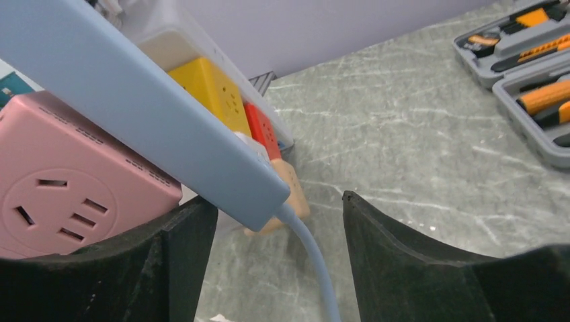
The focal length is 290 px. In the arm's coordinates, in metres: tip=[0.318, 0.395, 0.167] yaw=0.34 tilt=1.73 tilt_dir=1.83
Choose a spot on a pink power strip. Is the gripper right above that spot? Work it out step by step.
Pink power strip: at (84, 190)
Where the gripper would land: (279, 196)
Offset right in the picture: about -0.052 m
Offset up in the picture: about -0.026 m (measured in the arm's xy plane; from this camera angle, the point appears above the landing spot)
Picture right, in the arm's axes = (cos(yaw), sin(yaw)) = (cos(0.34), sin(0.34)) = (0.943, 0.333)
Picture up, in the arm's axes = (-sin(yaw), cos(yaw)) = (-0.333, 0.943)
Move = offset right * picture right + offset up * picture up = -0.052 * (0.943, 0.333) + (-0.026) * (-0.333, 0.943) = (-0.040, -0.042) m
Goal = tip + move = (0.318, 0.395) + (-0.040, -0.042) = (0.278, 0.353) m
Distance to move = sqrt((-0.040)^2 + (-0.042)^2) = 0.058 m
Lined up (within 0.02 m)? 0.058 >= 0.02, so no
